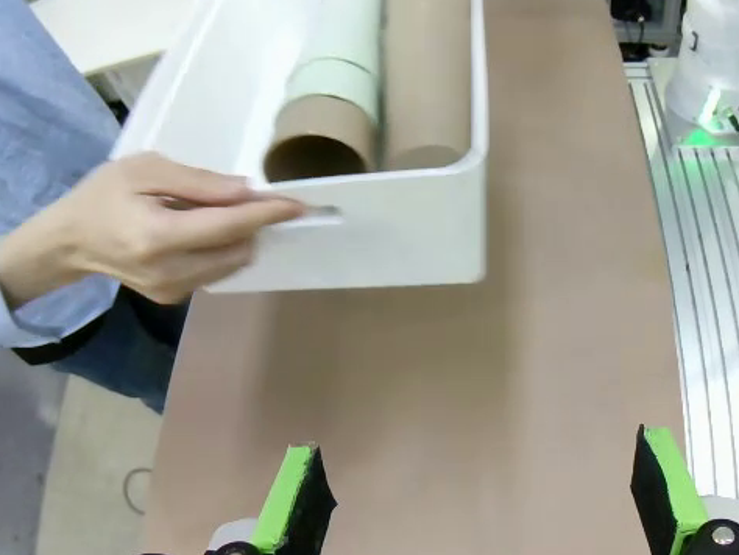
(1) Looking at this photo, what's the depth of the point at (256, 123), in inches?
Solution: roughly 20.4 inches
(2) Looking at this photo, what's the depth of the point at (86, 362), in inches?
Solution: roughly 31.9 inches
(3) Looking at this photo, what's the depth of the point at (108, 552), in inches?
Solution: roughly 59.8 inches
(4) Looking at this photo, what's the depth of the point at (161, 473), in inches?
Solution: roughly 24.6 inches
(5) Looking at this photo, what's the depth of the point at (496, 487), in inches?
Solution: roughly 20.9 inches
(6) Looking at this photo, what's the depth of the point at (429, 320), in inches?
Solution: roughly 25.3 inches
